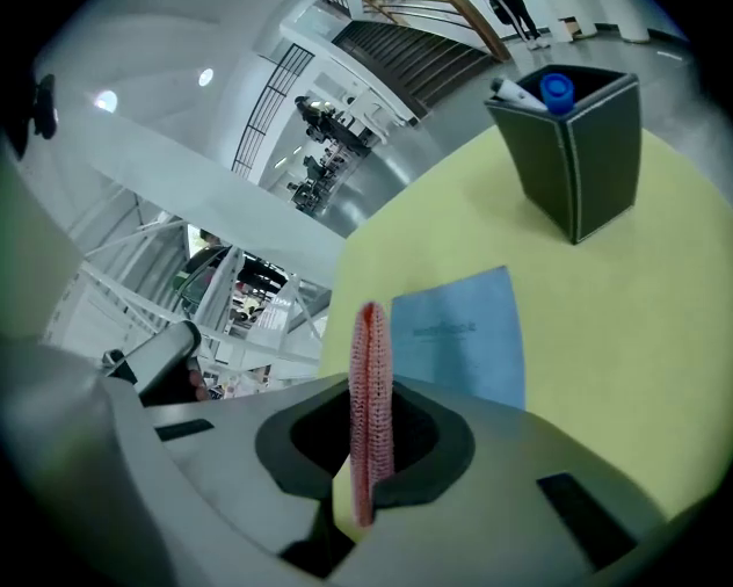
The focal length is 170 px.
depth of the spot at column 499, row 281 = 13.7 centimetres
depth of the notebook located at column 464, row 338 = 14.8 centimetres
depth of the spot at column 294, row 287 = 98.9 centimetres
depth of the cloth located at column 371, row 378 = 7.1 centimetres
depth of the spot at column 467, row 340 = 14.5 centimetres
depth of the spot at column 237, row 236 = 72.0 centimetres
